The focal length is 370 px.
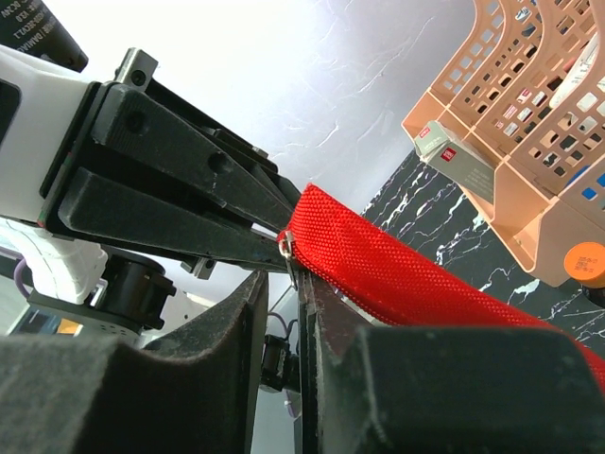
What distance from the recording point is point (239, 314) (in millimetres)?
92

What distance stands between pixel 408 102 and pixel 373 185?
17.4 centimetres

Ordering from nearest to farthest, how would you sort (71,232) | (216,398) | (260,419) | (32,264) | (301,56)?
(216,398), (71,232), (32,264), (301,56), (260,419)

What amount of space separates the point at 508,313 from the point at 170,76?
67.3 centimetres

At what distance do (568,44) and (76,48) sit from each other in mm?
450

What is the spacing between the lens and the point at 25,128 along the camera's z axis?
0.127 meters

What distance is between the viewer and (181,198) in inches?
5.90

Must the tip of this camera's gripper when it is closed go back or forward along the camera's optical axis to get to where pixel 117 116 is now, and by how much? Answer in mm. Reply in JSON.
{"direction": "back", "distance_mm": 24}

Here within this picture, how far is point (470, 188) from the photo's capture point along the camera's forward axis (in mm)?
414

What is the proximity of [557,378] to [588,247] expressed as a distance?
0.283 meters

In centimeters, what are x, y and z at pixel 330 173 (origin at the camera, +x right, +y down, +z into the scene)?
(5.6, -11.7, 76.5)

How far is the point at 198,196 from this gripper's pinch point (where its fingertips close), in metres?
0.046

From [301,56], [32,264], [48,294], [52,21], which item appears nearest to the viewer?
[52,21]

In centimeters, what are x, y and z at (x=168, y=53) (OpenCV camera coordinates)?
(-22.6, -29.7, 62.0)

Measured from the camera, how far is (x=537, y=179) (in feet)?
1.237

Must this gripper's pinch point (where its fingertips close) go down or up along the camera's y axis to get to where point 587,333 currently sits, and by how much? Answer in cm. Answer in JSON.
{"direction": "down", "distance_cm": 7.3}

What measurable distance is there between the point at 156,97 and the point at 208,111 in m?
0.552

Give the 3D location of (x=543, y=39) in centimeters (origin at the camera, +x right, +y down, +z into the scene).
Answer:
(24.7, -19.6, 37.8)

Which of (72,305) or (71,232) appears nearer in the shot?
(71,232)

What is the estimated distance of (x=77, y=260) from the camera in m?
0.355

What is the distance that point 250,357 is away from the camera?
0.108 meters

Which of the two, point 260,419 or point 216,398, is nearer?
point 216,398

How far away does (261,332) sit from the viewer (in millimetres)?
134

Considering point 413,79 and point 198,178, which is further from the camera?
point 413,79

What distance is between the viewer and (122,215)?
0.445 feet

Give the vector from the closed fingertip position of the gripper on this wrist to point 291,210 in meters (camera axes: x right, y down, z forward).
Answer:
(0.003, -0.025, 0.007)

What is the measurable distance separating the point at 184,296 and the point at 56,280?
166 mm
